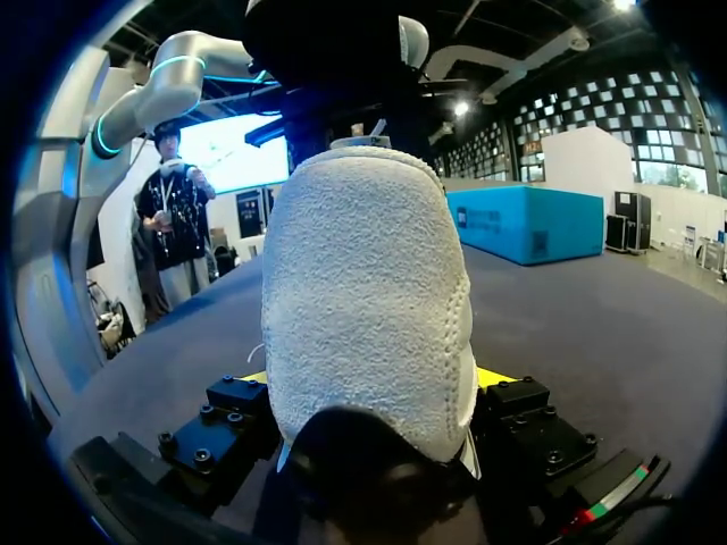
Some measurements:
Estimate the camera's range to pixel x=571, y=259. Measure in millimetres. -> 376 millimetres
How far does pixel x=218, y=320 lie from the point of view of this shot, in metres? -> 0.27 metres
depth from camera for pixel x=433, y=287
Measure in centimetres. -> 7 centimetres
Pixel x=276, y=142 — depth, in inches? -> 62 inches
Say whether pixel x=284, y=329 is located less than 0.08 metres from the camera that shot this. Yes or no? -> yes
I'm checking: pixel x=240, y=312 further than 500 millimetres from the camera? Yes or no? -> no
